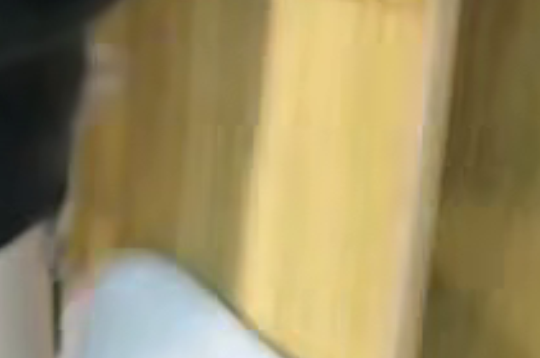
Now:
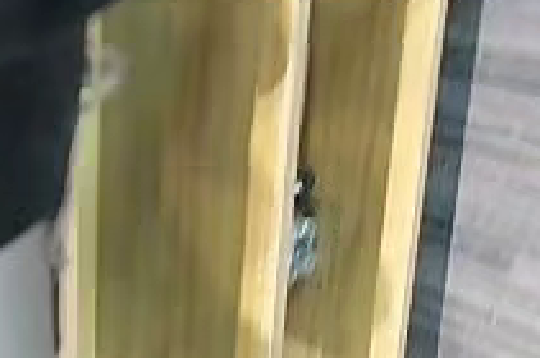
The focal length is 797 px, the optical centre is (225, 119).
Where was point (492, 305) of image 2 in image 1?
out of view
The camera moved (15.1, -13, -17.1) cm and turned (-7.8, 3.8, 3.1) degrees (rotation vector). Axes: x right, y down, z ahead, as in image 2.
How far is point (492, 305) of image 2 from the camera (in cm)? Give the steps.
In image 1: out of view, so can't triangulate
Depth ≈ 77.1 cm
